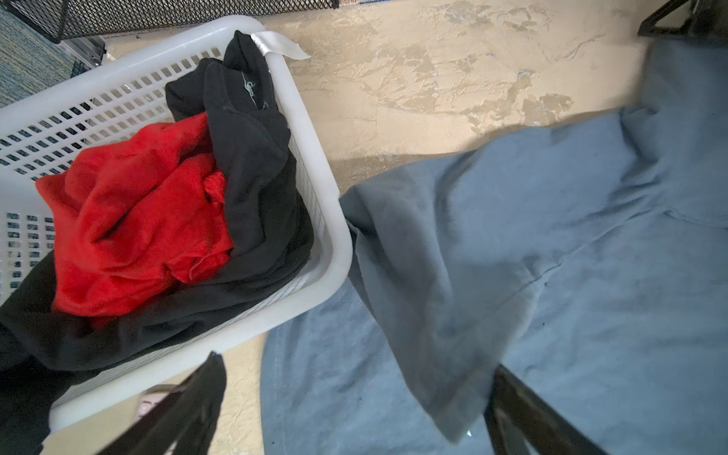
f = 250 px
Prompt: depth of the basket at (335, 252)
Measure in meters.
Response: Looks like 0.182 meters.

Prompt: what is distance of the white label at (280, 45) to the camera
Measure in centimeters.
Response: 22.9 centimeters or so.

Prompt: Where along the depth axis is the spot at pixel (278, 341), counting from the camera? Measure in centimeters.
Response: Looks like 27.0 centimeters.

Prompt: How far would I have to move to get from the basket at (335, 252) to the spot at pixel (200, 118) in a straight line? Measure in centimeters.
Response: Close to 14.3 centimeters.

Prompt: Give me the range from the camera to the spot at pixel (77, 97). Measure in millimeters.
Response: It's roughly 239 millimeters from the lens.

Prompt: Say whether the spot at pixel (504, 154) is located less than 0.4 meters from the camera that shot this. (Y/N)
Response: Y

